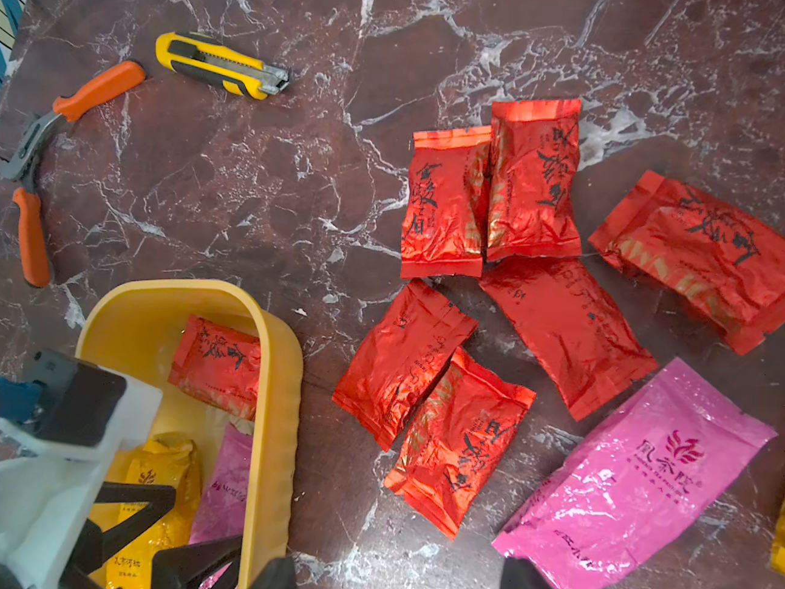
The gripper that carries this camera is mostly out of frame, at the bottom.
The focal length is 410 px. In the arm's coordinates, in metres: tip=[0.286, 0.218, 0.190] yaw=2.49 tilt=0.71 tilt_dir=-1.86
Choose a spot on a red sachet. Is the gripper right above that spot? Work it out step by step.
Red sachet: pixel (744, 276)
Going straight down, the gripper lands at: (475, 491)
Gap right in the image ≈ 0.142 m
Gap up in the image ≈ 0.106 m
Image right, in the arm's axes = (cos(yaw), sin(yaw)) = (cos(2.49), sin(2.49)) = (-0.795, 0.606)
Image up, in the arm's axes = (-sin(yaw), cos(yaw)) = (-0.606, -0.795)
Move = gap right · image right + gap up · image up = 0.142 · (-0.795, 0.606) + 0.106 · (-0.606, -0.795) = (-0.177, 0.002) m
New position = tip + move = (0.286, 0.218) + (-0.177, 0.002) = (0.109, 0.220) m
Length of the move = √((-0.177)² + 0.002²) = 0.177 m
Lined up (within 0.02 m)? 0.177 ≥ 0.02, so no
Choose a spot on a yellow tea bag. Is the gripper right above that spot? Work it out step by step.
Yellow tea bag: pixel (165, 458)
Going straight down, the gripper lands at: (475, 491)
Gap right in the image ≈ -0.233 m
Gap up in the image ≈ 0.012 m
Image right, in the arm's axes = (cos(yaw), sin(yaw)) = (cos(2.49), sin(2.49)) = (-0.795, 0.606)
Image up, in the arm's axes = (-sin(yaw), cos(yaw)) = (-0.606, -0.795)
Move = gap right · image right + gap up · image up = -0.233 · (-0.795, 0.606) + 0.012 · (-0.606, -0.795) = (0.178, -0.151) m
New position = tip + move = (0.286, 0.218) + (0.178, -0.151) = (0.464, 0.067) m
Length of the move = √(0.178² + (-0.151)²) = 0.233 m
Lined up (within 0.02 m)? 0.233 ≥ 0.02, so no
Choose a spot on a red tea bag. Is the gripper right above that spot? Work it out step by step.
Red tea bag: pixel (473, 410)
Going straight down, the gripper lands at: (475, 491)
Gap right in the image ≈ 0.000 m
Gap up in the image ≈ 0.044 m
Image right, in the arm's axes = (cos(yaw), sin(yaw)) = (cos(2.49), sin(2.49)) = (-0.795, 0.606)
Image up, in the arm's axes = (-sin(yaw), cos(yaw)) = (-0.606, -0.795)
Move = gap right · image right + gap up · image up = 0.000 · (-0.795, 0.606) + 0.044 · (-0.606, -0.795) = (-0.027, -0.035) m
New position = tip + move = (0.286, 0.218) + (-0.027, -0.035) = (0.259, 0.183) m
Length of the move = √((-0.027)² + (-0.035)²) = 0.044 m
Lined up (within 0.02 m)? 0.044 ≥ 0.02, so no
